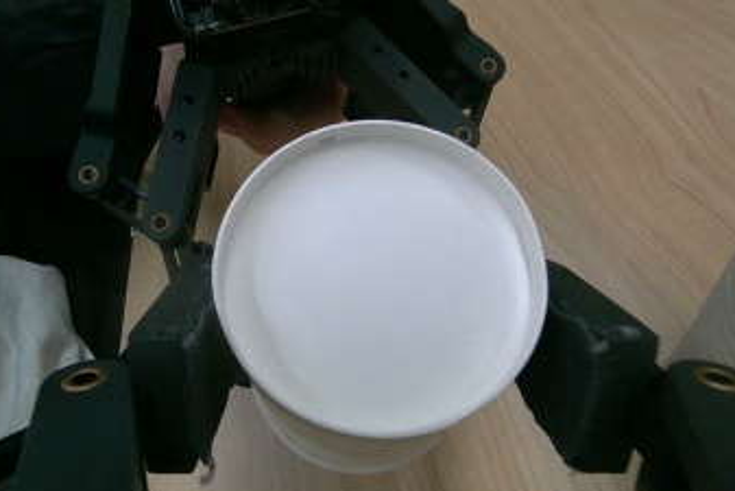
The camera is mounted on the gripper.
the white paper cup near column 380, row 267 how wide 5.4 cm
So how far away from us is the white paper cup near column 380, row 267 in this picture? 8.0 cm
